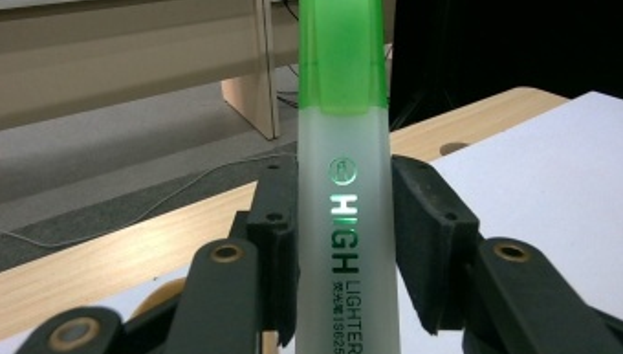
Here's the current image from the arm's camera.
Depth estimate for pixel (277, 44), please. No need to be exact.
1.6 meters
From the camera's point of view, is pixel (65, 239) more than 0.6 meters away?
Yes
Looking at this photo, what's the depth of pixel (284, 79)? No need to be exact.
2.3 meters
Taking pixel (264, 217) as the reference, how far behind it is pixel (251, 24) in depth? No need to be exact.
1.5 meters
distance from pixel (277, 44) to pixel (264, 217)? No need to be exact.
1.7 meters
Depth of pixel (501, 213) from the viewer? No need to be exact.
0.4 meters
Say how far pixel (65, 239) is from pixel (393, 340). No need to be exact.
1.6 meters
